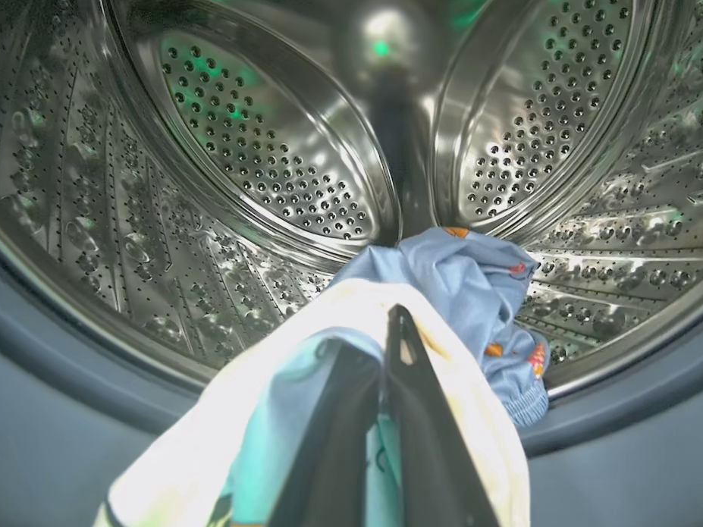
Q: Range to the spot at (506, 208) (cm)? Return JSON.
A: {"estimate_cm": 40.2}
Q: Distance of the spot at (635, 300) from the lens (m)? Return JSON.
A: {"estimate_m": 0.267}
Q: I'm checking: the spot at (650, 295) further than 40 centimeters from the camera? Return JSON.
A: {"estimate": false}
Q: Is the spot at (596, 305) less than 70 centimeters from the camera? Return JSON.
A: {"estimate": true}
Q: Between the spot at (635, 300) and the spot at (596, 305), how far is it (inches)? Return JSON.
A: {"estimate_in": 1.3}
